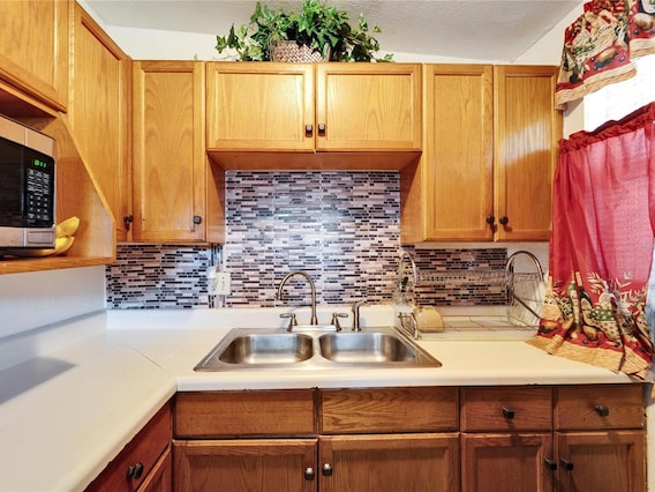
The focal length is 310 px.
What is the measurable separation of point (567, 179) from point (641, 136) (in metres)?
0.28

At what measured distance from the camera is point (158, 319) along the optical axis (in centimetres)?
156

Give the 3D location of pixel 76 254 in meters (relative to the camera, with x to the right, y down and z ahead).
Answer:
(-0.78, 0.03, 0.93)

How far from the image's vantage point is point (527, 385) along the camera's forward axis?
42.5 inches

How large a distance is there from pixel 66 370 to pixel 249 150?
105 centimetres

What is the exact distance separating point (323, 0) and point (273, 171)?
815mm

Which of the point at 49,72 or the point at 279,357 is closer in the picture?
the point at 49,72

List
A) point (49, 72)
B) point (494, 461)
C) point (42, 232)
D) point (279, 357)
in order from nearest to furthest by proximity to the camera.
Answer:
1. point (42, 232)
2. point (49, 72)
3. point (494, 461)
4. point (279, 357)

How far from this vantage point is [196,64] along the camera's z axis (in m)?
1.32

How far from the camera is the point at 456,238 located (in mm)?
1417

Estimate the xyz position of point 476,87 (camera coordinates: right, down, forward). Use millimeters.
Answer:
(663, -708, 1421)

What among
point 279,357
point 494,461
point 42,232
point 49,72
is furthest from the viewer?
point 279,357

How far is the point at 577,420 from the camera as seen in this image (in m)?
1.09

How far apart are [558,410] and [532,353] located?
200mm

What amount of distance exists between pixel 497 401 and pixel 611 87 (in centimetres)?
129

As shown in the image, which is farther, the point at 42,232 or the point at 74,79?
the point at 74,79

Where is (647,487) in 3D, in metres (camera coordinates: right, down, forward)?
(1.09, 0.82, 1.11)

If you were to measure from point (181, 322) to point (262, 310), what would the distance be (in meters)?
0.42

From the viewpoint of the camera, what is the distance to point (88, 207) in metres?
0.93

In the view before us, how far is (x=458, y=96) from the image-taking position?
142 cm

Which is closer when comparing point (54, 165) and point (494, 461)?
point (54, 165)

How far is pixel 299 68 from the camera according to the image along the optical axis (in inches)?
53.3

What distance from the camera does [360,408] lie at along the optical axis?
1.05 metres
